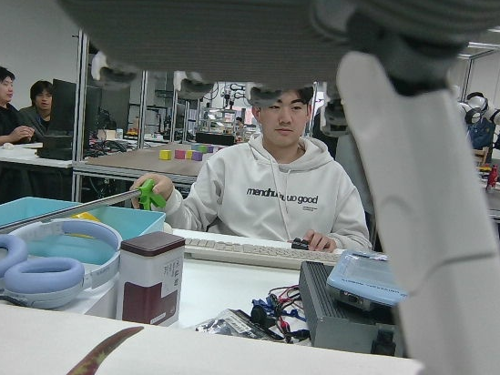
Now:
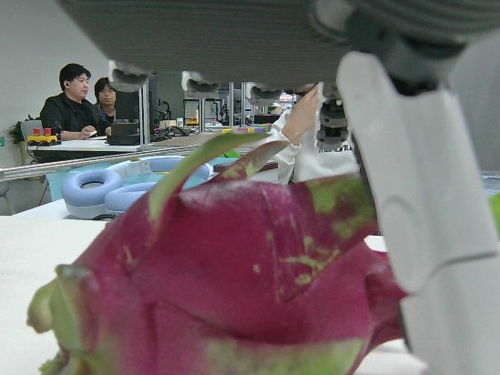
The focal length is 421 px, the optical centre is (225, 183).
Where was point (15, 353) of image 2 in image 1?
out of view
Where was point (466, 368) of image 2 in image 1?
on the gripper
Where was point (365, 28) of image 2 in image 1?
on the gripper
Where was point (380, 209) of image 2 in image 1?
on the gripper
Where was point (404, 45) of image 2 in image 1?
on the gripper
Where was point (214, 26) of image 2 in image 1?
on the gripper
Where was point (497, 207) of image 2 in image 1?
out of view
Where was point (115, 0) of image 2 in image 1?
on the gripper
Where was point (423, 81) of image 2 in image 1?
on the gripper
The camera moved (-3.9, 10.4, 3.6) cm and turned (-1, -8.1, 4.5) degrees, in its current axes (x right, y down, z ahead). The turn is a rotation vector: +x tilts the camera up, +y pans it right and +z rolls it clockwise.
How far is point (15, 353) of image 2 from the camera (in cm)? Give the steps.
Match in image 1: out of view, so can't triangulate
Depth ≈ 22.9 cm
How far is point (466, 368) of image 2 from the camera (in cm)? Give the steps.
Match in image 1: it moves with the camera, so can't triangulate
Depth ≈ 6.2 cm
